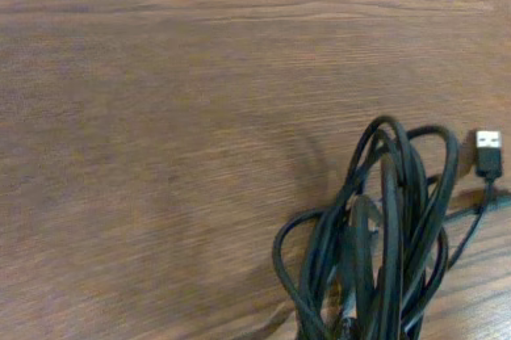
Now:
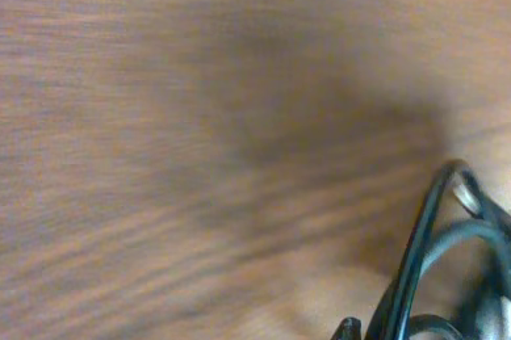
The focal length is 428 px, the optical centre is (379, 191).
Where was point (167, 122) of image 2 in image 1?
[265, 231]
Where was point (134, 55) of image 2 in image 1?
[245, 178]
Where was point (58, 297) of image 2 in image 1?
out of view
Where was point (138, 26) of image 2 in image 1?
[250, 155]
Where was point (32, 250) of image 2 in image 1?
[156, 333]
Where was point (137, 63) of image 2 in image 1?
[247, 184]
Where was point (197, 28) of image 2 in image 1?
[295, 153]
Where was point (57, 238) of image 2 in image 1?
[174, 324]
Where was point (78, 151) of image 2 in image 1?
[197, 255]
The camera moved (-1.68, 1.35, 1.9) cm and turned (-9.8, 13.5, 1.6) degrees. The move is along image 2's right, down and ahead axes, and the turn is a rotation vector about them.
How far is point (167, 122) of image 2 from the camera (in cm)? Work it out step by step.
In image 1: (265, 231)
Lens distortion: small
Corrected for the turn = (265, 231) rotated by (9.8, -13.5, -1.6) degrees = (148, 163)
Shift in y = 163 - 122 = 41 px
Pixels from centre = 163 - 191 = -28 px
Depth = (focal length · move down - pixels from centre · move ahead) / shift = (428 · 1.35 - (-28) · 1.9) / 41 = (577.8 - (-53.2)) / 41 = 631 / 41 = 15.4 cm
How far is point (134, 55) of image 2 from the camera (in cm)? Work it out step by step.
In image 1: (245, 178)
Lens distortion: small
Corrected for the turn = (245, 178) rotated by (9.8, -13.5, -1.6) degrees = (117, 103)
Shift in y = 103 - 55 = 48 px
Pixels from centre = 103 - 191 = -88 px
Depth = (focal length · move down - pixels from centre · move ahead) / shift = (428 · 1.35 - (-88) · 1.9) / 48 = (577.8 - (-167.2)) / 48 = 745 / 48 = 15.5 cm
